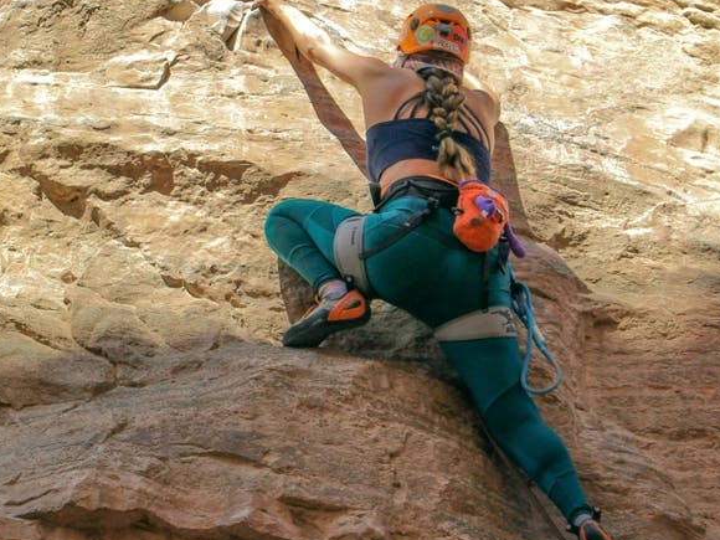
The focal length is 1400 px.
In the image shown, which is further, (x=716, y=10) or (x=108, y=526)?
(x=716, y=10)

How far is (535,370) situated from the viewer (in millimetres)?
4313

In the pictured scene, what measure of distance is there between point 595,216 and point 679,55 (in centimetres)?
124

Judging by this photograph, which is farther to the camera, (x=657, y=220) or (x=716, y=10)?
(x=716, y=10)

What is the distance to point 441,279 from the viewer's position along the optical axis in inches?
157

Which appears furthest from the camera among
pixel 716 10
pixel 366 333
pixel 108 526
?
pixel 716 10

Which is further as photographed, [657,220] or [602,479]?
[657,220]

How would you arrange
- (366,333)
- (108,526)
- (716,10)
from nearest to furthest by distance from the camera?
(108,526) → (366,333) → (716,10)

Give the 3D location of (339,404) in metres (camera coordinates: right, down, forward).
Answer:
(-0.06, 0.37, 3.85)

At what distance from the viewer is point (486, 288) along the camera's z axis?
13.3 feet

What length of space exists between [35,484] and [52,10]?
2.16 metres

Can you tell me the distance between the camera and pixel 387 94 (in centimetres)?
459

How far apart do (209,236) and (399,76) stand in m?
0.82

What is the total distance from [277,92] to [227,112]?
224 mm

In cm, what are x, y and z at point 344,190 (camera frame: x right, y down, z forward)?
(-5, -27, 478)

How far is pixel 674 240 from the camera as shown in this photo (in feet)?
16.4

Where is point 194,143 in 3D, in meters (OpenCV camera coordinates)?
(-0.56, -0.43, 4.76)

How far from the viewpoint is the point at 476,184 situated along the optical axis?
412cm

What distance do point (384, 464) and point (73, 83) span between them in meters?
1.94

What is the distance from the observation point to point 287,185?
4.75 metres

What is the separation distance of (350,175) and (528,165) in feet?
2.38

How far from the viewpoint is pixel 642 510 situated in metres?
4.03

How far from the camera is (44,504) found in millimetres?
3470
